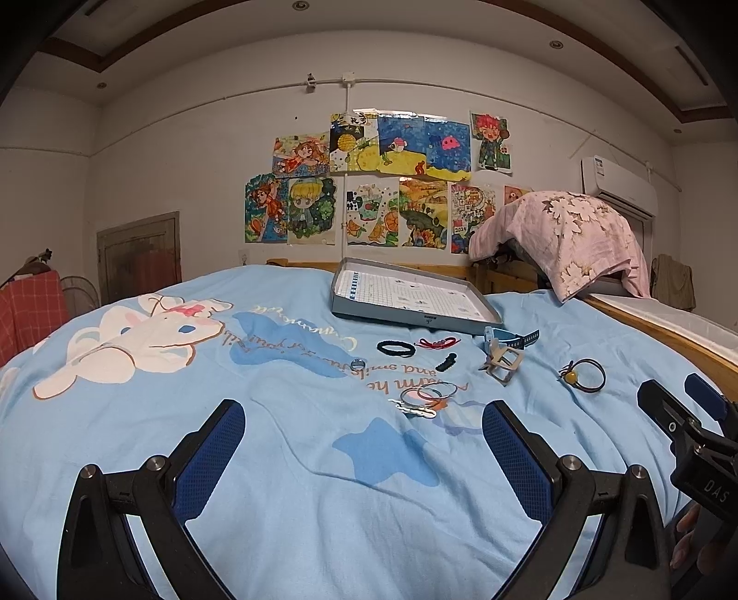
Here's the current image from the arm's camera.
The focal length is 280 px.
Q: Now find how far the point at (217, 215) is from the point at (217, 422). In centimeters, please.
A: around 162.1 cm
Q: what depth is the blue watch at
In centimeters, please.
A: around 46.2 cm
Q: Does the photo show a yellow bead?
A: yes
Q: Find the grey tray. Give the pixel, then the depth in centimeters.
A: (350, 310), 51.2 cm
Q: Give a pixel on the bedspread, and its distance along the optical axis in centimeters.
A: (184, 393), 22.9 cm
